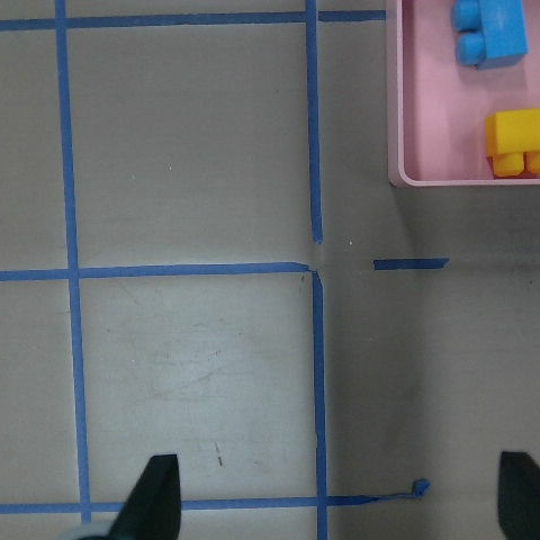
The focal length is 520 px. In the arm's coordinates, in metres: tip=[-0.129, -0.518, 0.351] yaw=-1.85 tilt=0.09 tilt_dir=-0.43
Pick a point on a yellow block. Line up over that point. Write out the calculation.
Yellow block: at (534, 132)
Where the gripper would land: (311, 323)
Gap right in the picture ~ 0.202 m
Gap up in the picture ~ 0.173 m
Picture right, in the arm's axes = (cos(yaw), sin(yaw)) = (cos(-1.85), sin(-1.85)) = (-0.276, -0.961)
Picture up, in the arm's axes = (-sin(yaw), cos(yaw)) = (0.961, -0.276)
Move = gap right * picture right + gap up * picture up = 0.202 * (-0.276, -0.961) + 0.173 * (0.961, -0.276) = (0.111, -0.242) m
Target = tip + move = (-0.129, -0.518) + (0.111, -0.242) = (-0.018, -0.760) m
Distance to move = sqrt(0.111**2 + (-0.242)**2) = 0.266 m
Lined up before moving (within 0.02 m)? 0.266 >= 0.02, so no
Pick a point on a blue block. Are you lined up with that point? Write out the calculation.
Blue block: at (494, 39)
Where the gripper would land: (311, 323)
Gap right in the picture ~ 0.166 m
Gap up in the picture ~ 0.255 m
Picture right, in the arm's axes = (cos(yaw), sin(yaw)) = (cos(-1.85), sin(-1.85)) = (-0.276, -0.961)
Picture up, in the arm's axes = (-sin(yaw), cos(yaw)) = (0.961, -0.276)
Move = gap right * picture right + gap up * picture up = 0.166 * (-0.276, -0.961) + 0.255 * (0.961, -0.276) = (0.199, -0.230) m
Target = tip + move = (-0.129, -0.518) + (0.199, -0.230) = (0.070, -0.748) m
Distance to move = sqrt(0.199**2 + (-0.230)**2) = 0.304 m
Lined up (within 0.02 m)? 0.304 >= 0.02, so no
